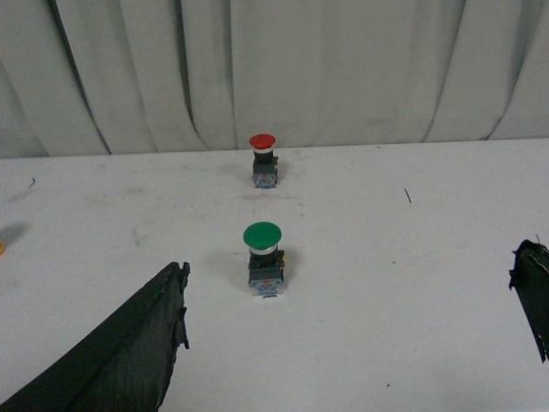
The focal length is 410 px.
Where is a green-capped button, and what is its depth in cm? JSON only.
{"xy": [263, 234], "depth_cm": 39.7}
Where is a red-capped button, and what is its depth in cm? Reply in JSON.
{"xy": [261, 142], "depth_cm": 58.0}
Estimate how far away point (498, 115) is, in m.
0.687
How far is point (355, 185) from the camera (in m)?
0.611
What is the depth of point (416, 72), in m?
0.637
